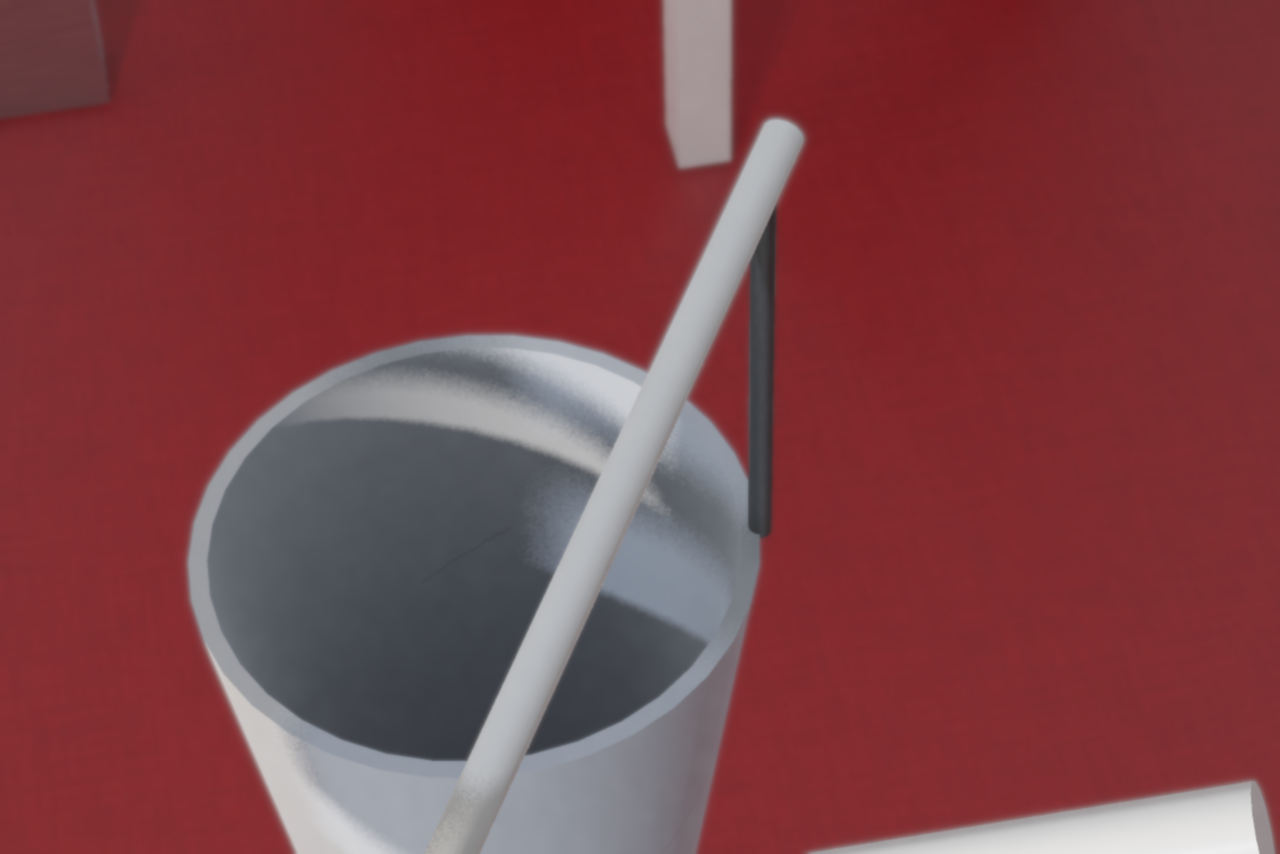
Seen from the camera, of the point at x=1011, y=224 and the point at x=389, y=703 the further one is the point at x=1011, y=224.
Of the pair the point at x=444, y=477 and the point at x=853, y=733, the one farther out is the point at x=853, y=733.
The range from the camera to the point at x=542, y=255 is 2.2 m.
